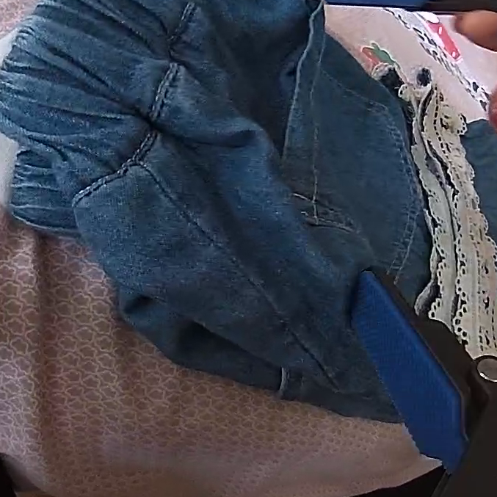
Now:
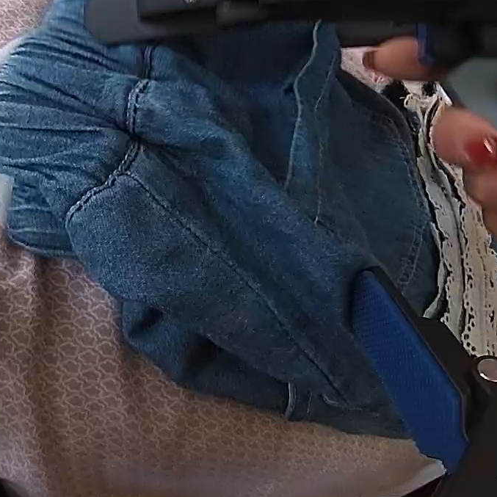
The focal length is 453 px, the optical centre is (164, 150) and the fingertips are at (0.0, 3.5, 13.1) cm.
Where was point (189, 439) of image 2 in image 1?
[183, 416]
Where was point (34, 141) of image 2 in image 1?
[52, 118]
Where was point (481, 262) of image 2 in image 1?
[475, 249]
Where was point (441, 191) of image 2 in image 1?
[435, 179]
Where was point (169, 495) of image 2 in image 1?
[166, 475]
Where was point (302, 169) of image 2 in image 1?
[297, 150]
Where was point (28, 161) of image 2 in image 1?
[43, 137]
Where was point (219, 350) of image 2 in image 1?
[214, 335]
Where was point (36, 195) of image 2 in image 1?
[43, 175]
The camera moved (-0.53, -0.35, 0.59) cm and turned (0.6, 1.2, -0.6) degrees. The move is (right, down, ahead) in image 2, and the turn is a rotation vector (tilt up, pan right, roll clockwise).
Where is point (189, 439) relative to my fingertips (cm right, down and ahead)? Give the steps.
Same point in image 1: (183, 416)
Lens distortion: too large to triangulate
Estimated depth ≈ 12.4 cm
Right of the camera ≈ 0.8 cm
Down from the camera ≈ 9.3 cm
From the fingertips = (right, down, depth) − fingertips = (0.8, 9.3, 12.4) − (0.0, 3.5, 13.1) = (0.8, 5.8, -0.7) cm
Between the fingers? no
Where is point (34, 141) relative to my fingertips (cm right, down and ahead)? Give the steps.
Same point in image 1: (52, 118)
Lens distortion: too large to triangulate
Estimated depth ≈ 11.8 cm
Right of the camera = (x − centre x) × depth / focal length = (34 − 164) × 11.8 / 453 = -3.4 cm
Down from the camera = (y − centre y) × depth / focal length = (141 − 150) × 11.8 / 453 = -0.2 cm
From the fingertips = (right, down, depth) − fingertips = (-3.4, -0.2, 11.8) − (0.0, 3.5, 13.1) = (-3.4, -3.7, -1.3) cm
Between the fingers? no
